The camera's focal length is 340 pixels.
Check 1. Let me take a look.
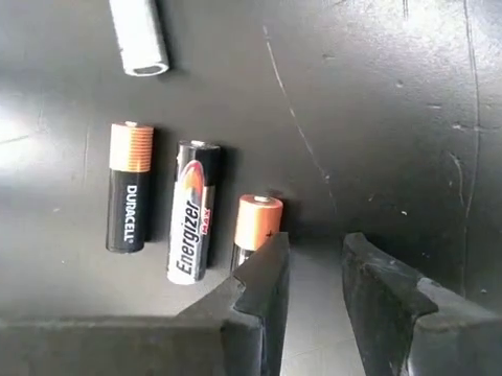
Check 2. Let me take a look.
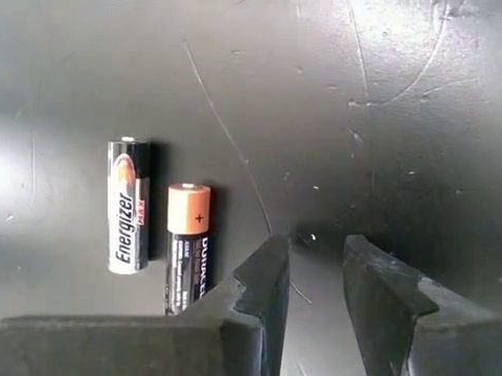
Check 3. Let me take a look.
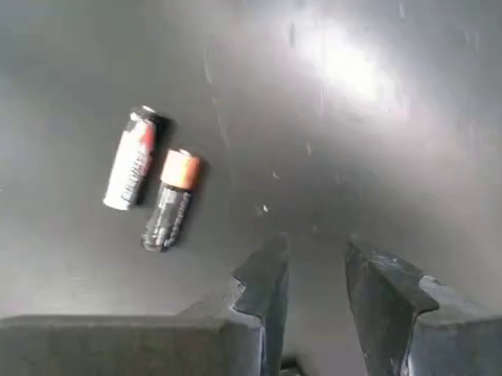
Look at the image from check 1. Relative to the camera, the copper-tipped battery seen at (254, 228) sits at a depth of 107 millimeters.
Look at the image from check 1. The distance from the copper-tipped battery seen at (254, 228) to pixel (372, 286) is 43 millimeters.
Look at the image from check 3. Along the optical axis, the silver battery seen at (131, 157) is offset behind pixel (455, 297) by 106 millimeters.
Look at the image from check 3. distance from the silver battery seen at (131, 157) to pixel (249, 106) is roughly 61 millimeters
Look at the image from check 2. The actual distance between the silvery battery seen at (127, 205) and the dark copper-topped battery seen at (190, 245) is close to 28 millimeters.
